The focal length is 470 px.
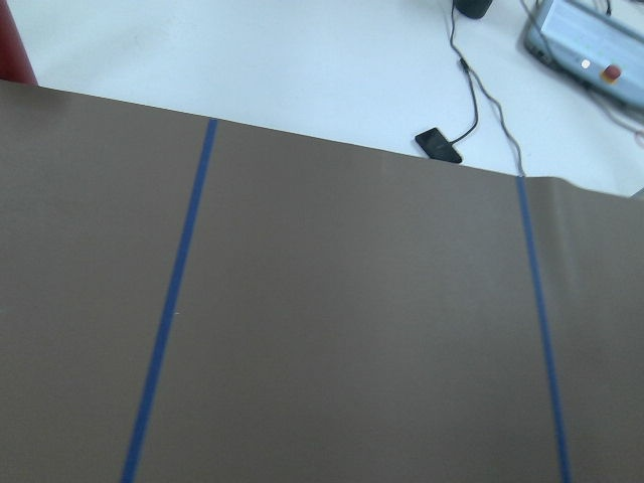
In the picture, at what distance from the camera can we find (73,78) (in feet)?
2.01

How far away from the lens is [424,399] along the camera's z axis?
0.47 m

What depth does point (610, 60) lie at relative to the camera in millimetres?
941

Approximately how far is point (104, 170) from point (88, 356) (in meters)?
0.19

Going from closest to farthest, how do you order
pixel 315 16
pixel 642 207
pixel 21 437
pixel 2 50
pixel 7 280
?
1. pixel 21 437
2. pixel 7 280
3. pixel 2 50
4. pixel 642 207
5. pixel 315 16

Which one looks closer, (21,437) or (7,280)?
(21,437)

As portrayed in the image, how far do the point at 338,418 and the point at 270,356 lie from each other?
8.6 cm

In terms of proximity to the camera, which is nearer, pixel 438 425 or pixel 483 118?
pixel 438 425

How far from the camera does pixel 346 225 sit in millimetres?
536

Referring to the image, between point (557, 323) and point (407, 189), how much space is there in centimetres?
24.2

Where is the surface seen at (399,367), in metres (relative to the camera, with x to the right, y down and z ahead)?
(0.080, 0.127, 0.478)

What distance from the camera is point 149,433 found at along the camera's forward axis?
15.32 inches

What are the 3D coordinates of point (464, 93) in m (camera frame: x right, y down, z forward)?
(0.258, -0.273, 0.846)

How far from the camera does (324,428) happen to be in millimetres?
431

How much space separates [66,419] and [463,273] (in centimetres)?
42.7

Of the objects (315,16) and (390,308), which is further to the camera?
(315,16)

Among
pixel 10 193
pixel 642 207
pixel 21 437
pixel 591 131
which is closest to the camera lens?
pixel 21 437

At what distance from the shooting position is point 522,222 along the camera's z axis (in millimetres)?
616

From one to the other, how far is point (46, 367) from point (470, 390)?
401 millimetres

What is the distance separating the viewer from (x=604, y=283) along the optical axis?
610 millimetres

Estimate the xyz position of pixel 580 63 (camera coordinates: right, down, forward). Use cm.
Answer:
(50.4, -35.1, 91.0)

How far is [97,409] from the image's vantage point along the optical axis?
0.39 meters
